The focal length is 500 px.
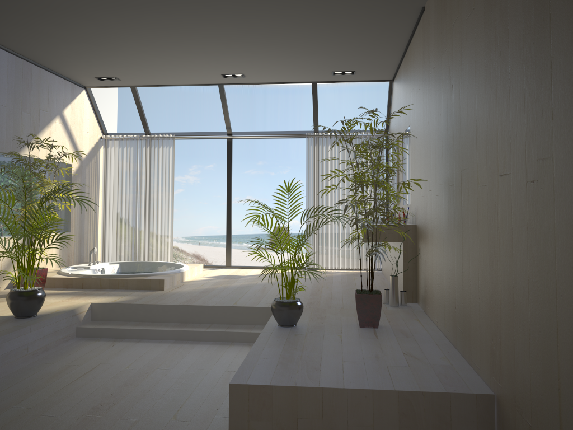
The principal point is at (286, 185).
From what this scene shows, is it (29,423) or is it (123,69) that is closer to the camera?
(29,423)

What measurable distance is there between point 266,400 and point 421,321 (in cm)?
195

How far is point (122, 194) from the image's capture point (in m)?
7.85

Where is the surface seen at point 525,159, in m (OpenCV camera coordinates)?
(1.00, -0.11, 2.08)

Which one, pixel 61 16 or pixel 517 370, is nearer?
pixel 517 370

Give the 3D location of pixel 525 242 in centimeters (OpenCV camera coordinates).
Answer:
(100, 24, 208)

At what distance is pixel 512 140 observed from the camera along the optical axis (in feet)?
7.31

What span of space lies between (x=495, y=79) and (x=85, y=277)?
4.97 metres

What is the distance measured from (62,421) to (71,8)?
138 inches

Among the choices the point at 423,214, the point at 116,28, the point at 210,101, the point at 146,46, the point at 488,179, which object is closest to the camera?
the point at 488,179

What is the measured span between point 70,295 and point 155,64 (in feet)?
9.71

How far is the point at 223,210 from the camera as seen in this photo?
58.7 ft

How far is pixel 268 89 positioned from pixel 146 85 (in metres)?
11.2

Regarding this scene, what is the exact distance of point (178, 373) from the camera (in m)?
3.58

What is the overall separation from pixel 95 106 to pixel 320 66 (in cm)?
367

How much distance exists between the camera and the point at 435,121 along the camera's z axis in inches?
158

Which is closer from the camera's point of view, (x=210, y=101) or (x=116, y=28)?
(x=116, y=28)

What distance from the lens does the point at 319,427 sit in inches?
100

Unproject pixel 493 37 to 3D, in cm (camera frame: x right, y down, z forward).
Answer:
(105, -74, 250)

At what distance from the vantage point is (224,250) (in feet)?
58.5

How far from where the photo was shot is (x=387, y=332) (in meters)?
3.71

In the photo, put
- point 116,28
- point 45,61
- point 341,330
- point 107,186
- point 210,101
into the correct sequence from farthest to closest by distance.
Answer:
point 210,101, point 107,186, point 45,61, point 116,28, point 341,330

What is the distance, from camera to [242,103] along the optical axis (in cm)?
1818
